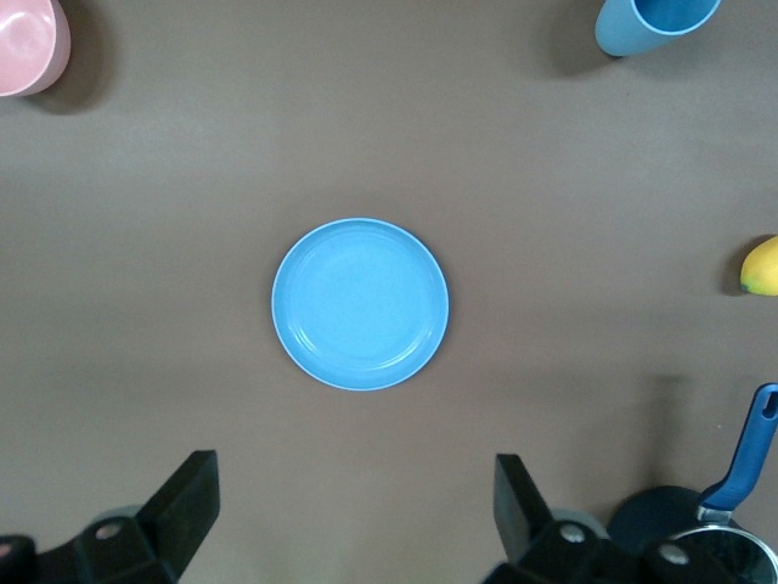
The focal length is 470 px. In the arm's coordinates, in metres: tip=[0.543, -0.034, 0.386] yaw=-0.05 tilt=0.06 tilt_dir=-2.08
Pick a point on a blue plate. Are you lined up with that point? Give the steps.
Blue plate: pixel (360, 303)
Going straight down, the gripper lands at: (387, 291)
Offset right in the image ≈ -0.031 m
Offset up in the image ≈ -0.015 m
Image right, in the arm's axes = (cos(yaw), sin(yaw)) = (cos(-0.05), sin(-0.05)) = (0.999, -0.050)
Image up, in the arm's axes = (-sin(yaw), cos(yaw)) = (0.050, 0.999)
Move = offset right * image right + offset up * image up = -0.031 * (0.999, -0.050) + (-0.015) * (0.050, 0.999) = (-0.032, -0.013) m
New position = tip + move = (0.543, -0.034) + (-0.032, -0.013) = (0.511, -0.047) m
Length of the move = sqrt((-0.032)^2 + (-0.013)^2) = 0.035 m
Lined up (within 0.02 m)? 0.035 >= 0.02, so no
